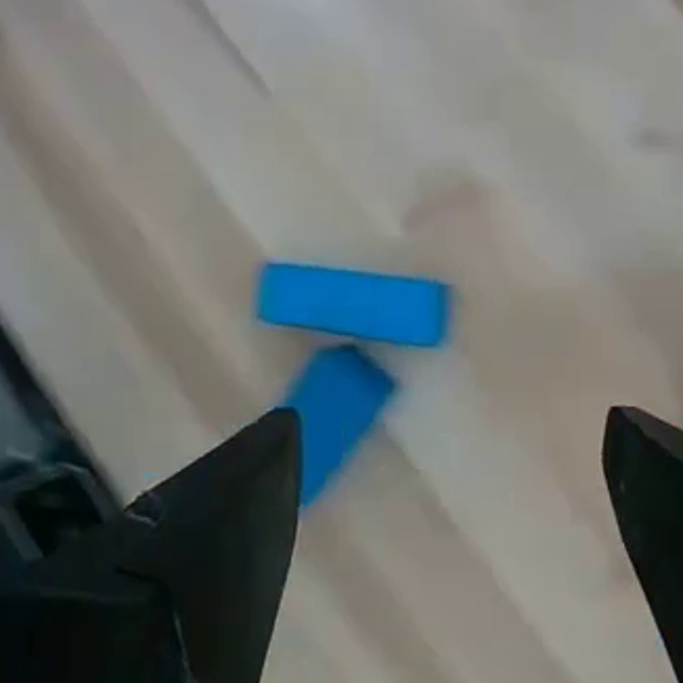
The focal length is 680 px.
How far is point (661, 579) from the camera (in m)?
0.09
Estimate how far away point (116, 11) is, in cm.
30.7
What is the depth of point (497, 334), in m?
0.26
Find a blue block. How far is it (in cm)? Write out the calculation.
Position in the image: (369, 306)
Edge pixels: (258, 292), (447, 316)
Size in the image = sqrt((447 - 258)^2 + (316 - 292)^2) = 191 px
True size ≈ 7.8 cm
Distance = focal length * true size / size in the image = 680 * 7.8 / 191 = 27.8 cm
